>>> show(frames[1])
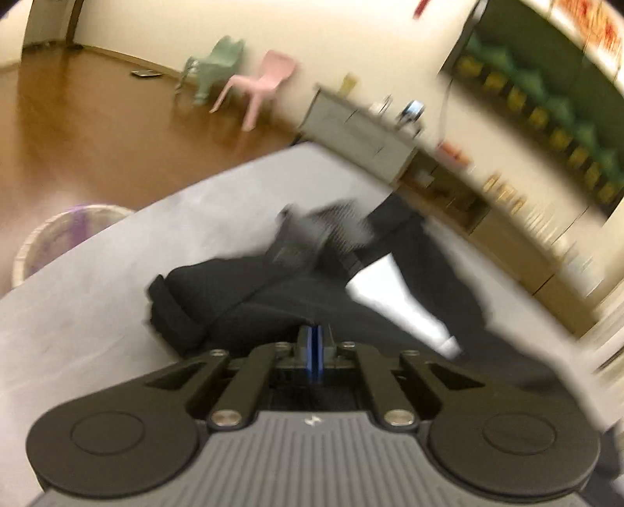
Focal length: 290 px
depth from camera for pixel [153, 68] 210 cm
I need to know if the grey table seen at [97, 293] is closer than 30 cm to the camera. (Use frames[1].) Yes
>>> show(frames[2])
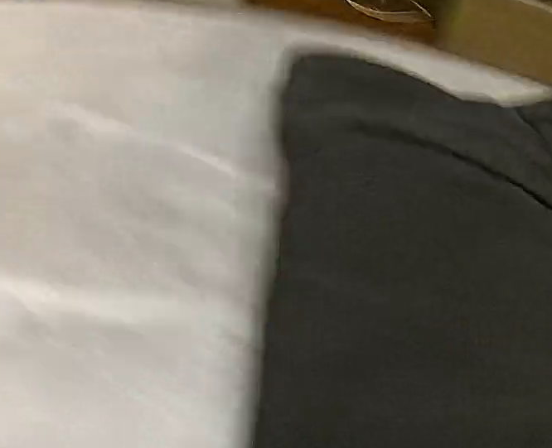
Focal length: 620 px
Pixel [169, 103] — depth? 34 cm
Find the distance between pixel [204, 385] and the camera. 19 cm
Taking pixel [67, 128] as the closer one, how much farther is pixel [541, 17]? 110 cm
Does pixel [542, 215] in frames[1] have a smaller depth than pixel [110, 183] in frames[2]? No
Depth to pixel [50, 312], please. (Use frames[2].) 20 cm
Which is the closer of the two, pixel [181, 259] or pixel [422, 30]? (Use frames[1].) Pixel [181, 259]
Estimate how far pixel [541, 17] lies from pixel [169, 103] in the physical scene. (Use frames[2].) 136 cm
